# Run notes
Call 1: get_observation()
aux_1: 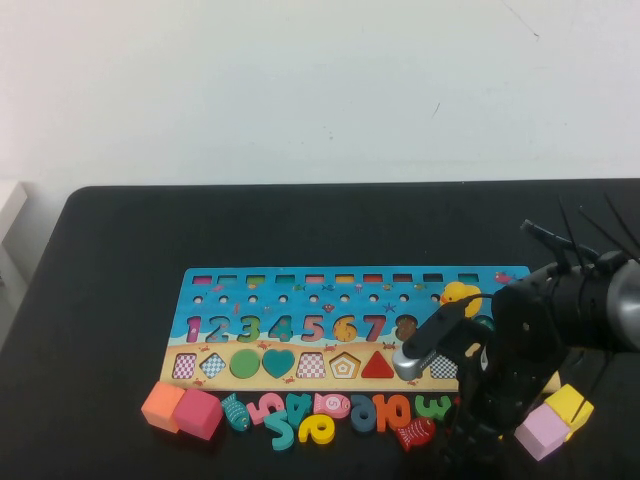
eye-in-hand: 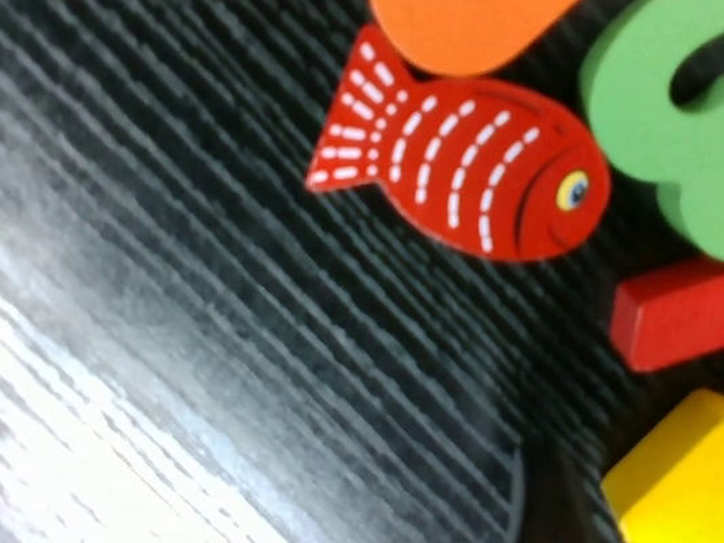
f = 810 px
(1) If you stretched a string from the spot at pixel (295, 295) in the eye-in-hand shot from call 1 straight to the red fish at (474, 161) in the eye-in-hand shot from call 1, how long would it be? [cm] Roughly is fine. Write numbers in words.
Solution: Four centimetres.
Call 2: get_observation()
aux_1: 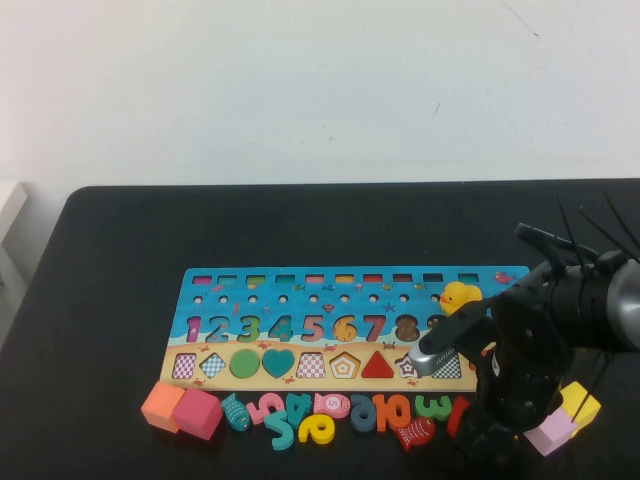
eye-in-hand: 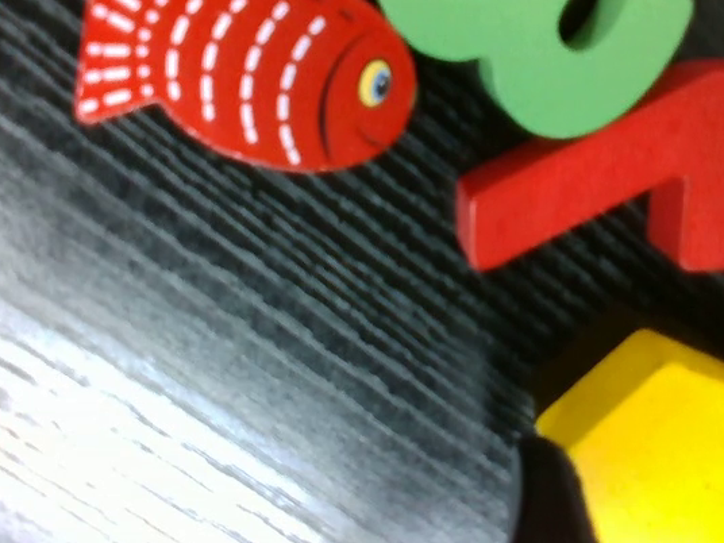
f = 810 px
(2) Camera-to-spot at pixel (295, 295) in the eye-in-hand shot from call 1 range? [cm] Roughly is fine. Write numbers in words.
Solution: Twelve centimetres.
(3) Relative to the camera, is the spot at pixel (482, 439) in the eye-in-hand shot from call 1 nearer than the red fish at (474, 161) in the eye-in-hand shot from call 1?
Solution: Nope.
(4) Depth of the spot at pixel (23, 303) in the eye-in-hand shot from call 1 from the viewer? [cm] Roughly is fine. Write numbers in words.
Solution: Thirteen centimetres.
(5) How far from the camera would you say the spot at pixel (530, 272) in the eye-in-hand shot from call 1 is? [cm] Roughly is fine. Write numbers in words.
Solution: Twelve centimetres.
